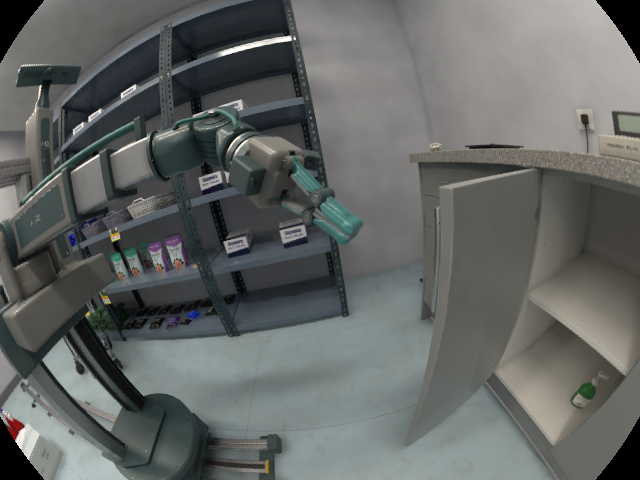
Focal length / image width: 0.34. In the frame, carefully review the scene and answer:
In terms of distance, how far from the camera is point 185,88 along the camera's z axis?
39.71 inches

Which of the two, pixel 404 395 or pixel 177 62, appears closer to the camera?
pixel 404 395

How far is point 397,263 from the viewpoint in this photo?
5.849 feet

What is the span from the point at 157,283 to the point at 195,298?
1.967 feet

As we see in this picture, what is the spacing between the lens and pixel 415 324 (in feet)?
3.66

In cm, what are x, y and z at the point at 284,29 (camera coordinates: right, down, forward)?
(-26.5, -157.1, 109.4)

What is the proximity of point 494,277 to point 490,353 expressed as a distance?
32.0 cm

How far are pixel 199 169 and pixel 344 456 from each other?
71.50 inches

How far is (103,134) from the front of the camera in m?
0.98

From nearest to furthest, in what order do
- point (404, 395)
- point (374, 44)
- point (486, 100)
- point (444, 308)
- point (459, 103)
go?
1. point (444, 308)
2. point (404, 395)
3. point (486, 100)
4. point (459, 103)
5. point (374, 44)

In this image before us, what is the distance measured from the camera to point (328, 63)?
4.077 ft

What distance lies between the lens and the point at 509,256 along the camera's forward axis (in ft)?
0.93

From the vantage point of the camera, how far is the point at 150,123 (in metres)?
1.19

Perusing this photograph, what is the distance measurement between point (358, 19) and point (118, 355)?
10.836 ft

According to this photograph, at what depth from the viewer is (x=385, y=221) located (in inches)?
65.21

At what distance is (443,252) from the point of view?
0.707 feet

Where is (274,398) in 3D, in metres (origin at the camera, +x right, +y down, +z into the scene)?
(-0.209, 0.729, 0.816)

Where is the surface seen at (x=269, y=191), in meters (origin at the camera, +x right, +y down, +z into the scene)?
(-0.054, -0.052, 0.226)

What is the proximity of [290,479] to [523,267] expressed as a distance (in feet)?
3.16

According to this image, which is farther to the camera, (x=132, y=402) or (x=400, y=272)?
(x=400, y=272)

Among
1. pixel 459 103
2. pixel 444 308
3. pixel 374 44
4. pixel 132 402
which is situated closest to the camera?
pixel 444 308

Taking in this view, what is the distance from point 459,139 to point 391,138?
0.51 metres

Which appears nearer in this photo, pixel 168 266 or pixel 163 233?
pixel 168 266
